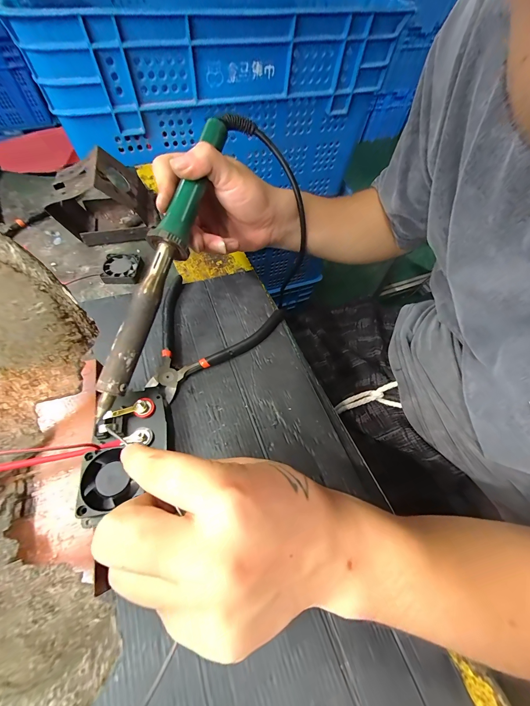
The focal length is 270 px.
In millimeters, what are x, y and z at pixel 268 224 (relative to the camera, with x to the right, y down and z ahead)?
(3, -129, 272)

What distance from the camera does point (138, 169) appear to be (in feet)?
1.46

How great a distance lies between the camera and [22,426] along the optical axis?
19.7 cm

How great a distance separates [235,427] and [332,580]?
129mm

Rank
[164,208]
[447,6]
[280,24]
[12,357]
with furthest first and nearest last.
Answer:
1. [447,6]
2. [280,24]
3. [164,208]
4. [12,357]

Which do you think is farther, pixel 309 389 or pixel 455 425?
pixel 455 425

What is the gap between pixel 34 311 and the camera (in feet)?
0.58

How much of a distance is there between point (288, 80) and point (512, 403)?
55.6 centimetres

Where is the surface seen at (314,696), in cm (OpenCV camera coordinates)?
(3.0, 20.7, 16.3)

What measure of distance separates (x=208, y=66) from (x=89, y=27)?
146 mm

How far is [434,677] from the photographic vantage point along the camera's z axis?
0.17 metres

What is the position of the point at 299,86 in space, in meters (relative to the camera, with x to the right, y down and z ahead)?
(0.059, -0.449, 0.455)

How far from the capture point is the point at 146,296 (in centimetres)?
20.2

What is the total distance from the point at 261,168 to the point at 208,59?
0.607 feet

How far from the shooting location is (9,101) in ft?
3.81

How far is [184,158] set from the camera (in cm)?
21.3

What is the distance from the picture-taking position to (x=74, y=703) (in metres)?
0.10

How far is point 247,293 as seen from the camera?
0.32 metres

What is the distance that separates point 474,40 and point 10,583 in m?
0.45

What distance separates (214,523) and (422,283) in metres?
1.36

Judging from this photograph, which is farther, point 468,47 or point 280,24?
point 280,24

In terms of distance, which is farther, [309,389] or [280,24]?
[280,24]

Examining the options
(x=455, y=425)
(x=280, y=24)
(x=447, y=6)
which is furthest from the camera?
(x=447, y=6)
